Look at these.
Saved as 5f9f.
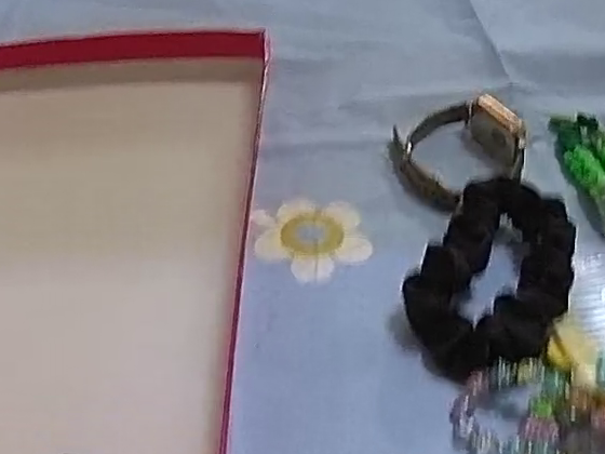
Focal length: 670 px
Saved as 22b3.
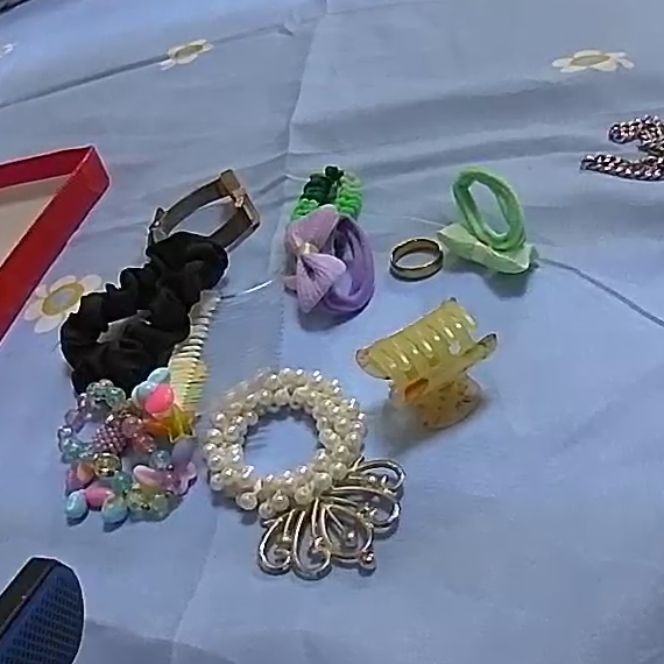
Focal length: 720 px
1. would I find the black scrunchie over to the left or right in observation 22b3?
left
